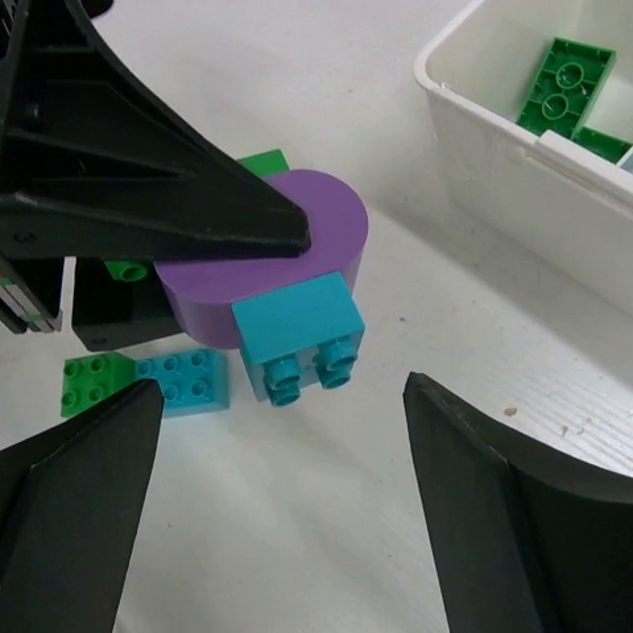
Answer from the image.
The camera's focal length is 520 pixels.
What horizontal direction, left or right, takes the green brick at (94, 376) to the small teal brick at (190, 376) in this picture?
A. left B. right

B

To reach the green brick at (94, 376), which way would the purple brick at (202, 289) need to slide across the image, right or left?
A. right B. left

B

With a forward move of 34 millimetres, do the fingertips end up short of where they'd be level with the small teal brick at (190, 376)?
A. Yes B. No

A

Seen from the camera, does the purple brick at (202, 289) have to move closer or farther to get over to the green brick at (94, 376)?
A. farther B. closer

A

